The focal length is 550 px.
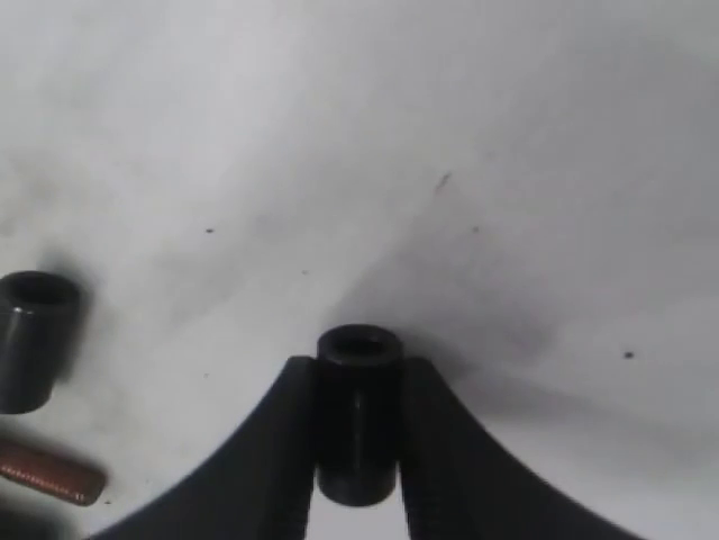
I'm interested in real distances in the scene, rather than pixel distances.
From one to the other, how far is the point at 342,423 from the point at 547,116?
7.0 cm

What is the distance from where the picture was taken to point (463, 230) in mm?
115

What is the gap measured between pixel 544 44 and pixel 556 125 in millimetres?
15

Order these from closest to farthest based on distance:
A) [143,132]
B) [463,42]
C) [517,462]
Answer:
[517,462], [463,42], [143,132]

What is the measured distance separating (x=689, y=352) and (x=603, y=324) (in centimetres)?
1.7

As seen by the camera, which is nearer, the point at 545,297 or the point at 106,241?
the point at 545,297

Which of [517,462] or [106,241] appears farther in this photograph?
[106,241]

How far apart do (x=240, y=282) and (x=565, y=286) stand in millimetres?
73

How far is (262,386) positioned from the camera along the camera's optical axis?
13.7 centimetres

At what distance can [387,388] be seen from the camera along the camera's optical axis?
103 mm

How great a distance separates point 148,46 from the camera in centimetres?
12.2

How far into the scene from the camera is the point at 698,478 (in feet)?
0.38

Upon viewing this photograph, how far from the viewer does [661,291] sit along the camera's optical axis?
0.355 feet

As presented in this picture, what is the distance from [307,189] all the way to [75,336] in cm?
7.8

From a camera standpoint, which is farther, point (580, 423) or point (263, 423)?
point (580, 423)

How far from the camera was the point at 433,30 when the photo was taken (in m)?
0.11

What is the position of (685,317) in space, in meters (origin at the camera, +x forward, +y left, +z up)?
(0.108, -0.064, -0.014)

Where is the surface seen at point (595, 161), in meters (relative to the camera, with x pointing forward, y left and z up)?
(0.105, -0.045, 0.016)

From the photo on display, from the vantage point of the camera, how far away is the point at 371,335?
113mm

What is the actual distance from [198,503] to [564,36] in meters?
0.10

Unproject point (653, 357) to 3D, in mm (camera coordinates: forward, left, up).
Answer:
(112, -59, -22)

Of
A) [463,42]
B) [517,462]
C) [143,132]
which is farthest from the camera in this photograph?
[143,132]

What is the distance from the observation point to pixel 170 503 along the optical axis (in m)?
0.07
